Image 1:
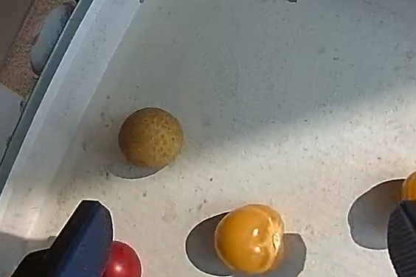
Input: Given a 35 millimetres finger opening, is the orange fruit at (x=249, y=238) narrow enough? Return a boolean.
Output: true
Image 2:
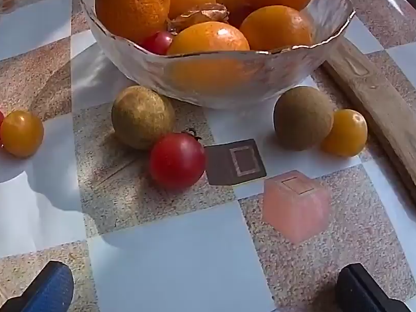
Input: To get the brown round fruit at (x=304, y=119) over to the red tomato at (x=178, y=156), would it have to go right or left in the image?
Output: left
